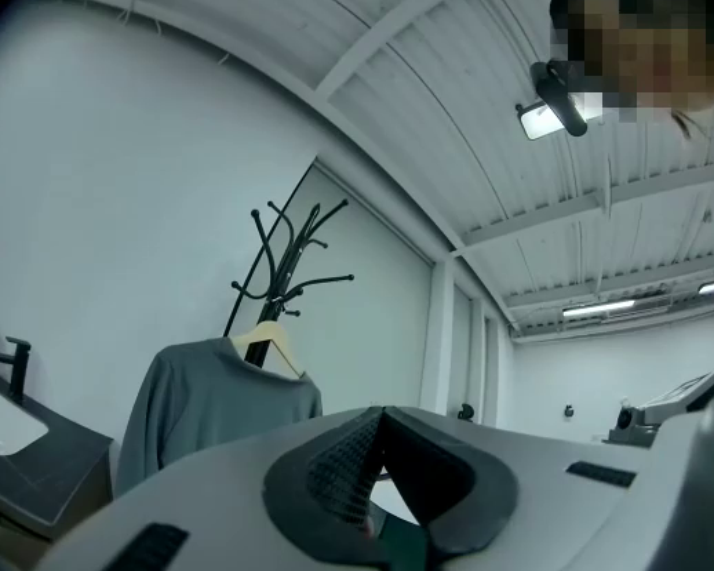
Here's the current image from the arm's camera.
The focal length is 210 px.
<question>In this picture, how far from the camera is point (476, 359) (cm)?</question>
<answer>243.4 cm.</answer>
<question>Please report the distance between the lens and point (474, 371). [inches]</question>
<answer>92.6 in.</answer>
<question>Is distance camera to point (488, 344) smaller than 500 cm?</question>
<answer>Yep.</answer>
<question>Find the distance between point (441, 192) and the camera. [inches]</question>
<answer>74.8 in.</answer>
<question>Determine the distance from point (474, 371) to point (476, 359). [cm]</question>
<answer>17.6 cm.</answer>
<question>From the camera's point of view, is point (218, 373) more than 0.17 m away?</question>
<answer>Yep.</answer>
